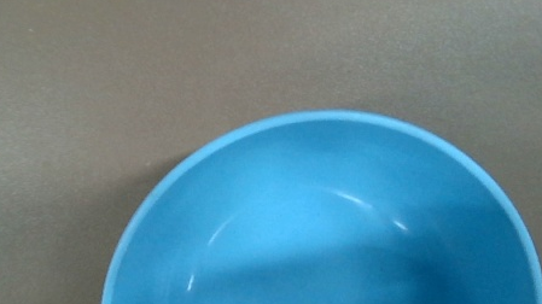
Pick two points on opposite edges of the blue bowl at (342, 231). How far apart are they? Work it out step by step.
True size: about 12.5 cm
Edge pixels: (104, 294), (541, 279)
Size in pixels = sqrt((541 - 104)^2 + (294 - 279)^2) = 437 px
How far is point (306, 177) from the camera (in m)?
0.163
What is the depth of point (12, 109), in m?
0.183
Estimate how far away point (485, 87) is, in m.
0.183
